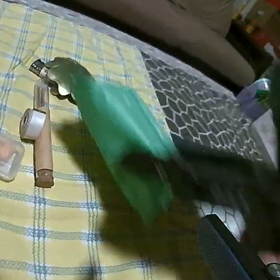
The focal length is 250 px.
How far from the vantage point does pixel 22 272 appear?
5.66 inches

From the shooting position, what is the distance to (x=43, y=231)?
6.86 inches

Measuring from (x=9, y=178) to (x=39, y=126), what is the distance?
0.175ft

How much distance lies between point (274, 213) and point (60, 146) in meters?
0.194

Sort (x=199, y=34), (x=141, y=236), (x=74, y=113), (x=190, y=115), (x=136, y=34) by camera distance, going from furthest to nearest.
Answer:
(x=199, y=34) → (x=136, y=34) → (x=190, y=115) → (x=74, y=113) → (x=141, y=236)

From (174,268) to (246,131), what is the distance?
0.483 m

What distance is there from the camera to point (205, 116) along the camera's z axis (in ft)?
1.660

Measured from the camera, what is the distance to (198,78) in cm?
63.0

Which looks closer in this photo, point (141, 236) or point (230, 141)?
point (141, 236)

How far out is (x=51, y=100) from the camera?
26.7 cm

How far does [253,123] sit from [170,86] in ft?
0.956

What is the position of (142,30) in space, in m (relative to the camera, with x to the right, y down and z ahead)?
(0.026, -0.458, 0.995)

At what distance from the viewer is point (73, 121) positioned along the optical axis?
10.48 inches

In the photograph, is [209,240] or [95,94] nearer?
[209,240]

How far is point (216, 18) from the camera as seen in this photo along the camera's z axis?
154.2cm

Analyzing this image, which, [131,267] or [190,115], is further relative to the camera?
[190,115]

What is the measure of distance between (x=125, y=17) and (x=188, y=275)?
94.5cm

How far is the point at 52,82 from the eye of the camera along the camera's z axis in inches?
11.06

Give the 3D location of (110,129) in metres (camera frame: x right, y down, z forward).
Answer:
(-0.024, -0.009, 0.204)

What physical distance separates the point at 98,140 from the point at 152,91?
0.768 ft

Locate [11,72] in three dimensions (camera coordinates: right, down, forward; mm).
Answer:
(-141, -77, 249)

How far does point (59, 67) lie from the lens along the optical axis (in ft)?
0.972

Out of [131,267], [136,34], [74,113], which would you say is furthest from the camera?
[136,34]
